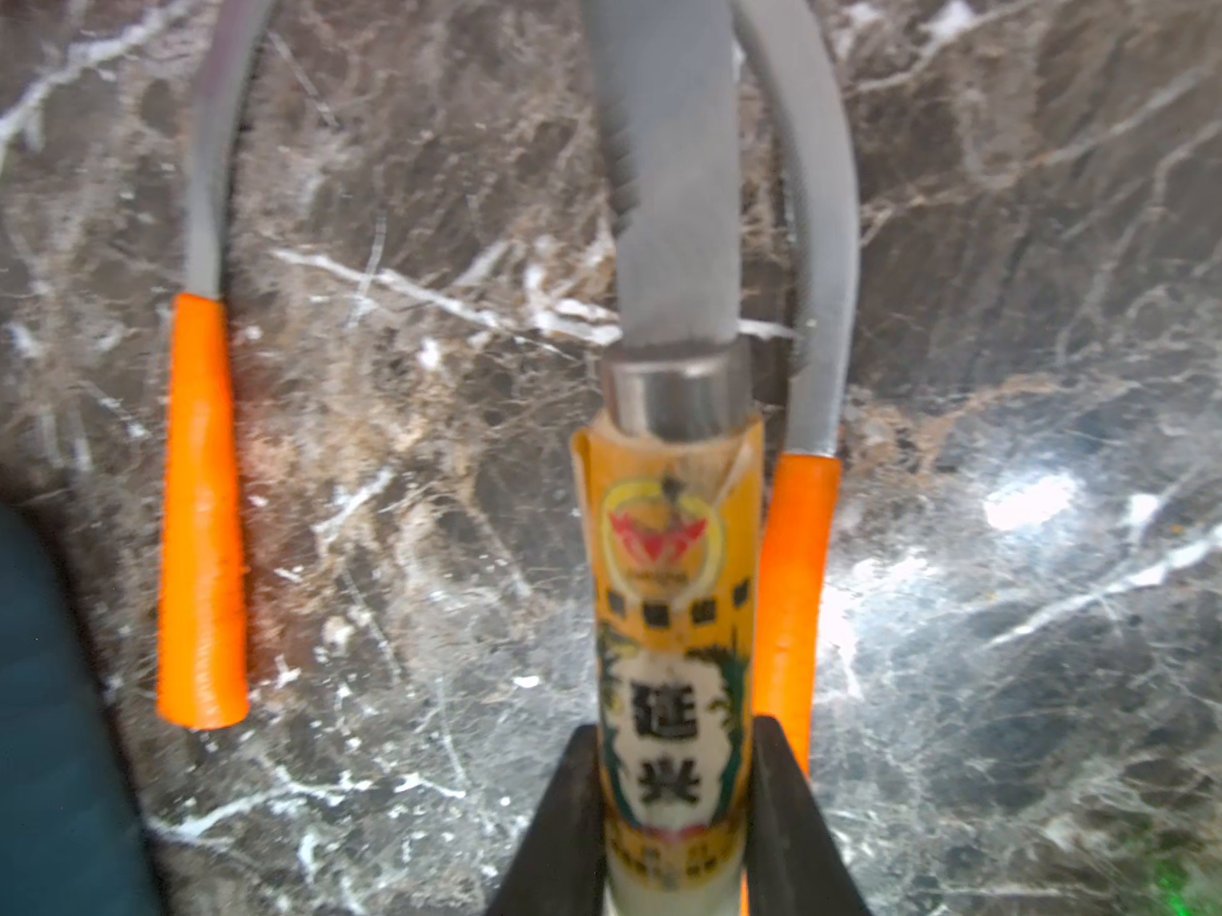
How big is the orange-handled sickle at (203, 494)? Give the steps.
Physical span ≈ 14.3 cm
Opposite edges: (203, 298), (203, 728)
Span in pixels = 728 - 298 = 430 px
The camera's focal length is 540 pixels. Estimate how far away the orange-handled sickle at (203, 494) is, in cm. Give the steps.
Depth = focal length × physical span / span in pixels = 540 × 14.3 / 430 = 18.0 cm
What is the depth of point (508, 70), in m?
0.14
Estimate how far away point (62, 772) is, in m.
0.22
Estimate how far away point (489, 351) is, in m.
0.16
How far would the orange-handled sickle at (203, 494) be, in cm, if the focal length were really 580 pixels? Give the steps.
Depth = focal length × physical span / span in pixels = 580 × 14.3 / 430 = 19.3 cm
